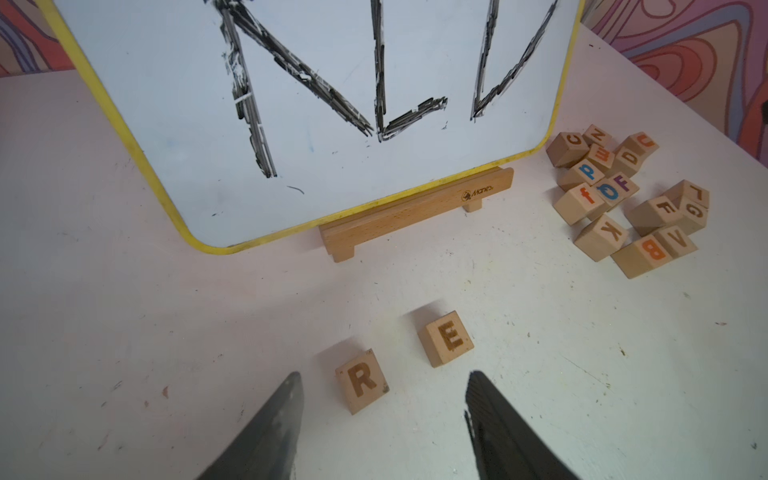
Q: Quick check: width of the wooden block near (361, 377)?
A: It measures about 0.029 meters.
